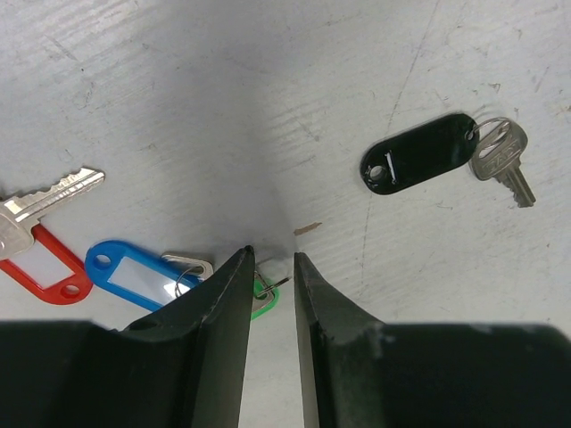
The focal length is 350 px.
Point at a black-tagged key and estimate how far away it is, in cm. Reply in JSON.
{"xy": [433, 149], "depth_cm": 13.7}
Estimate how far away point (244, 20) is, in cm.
10.4
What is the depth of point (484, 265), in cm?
18.7
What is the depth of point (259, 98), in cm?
11.8
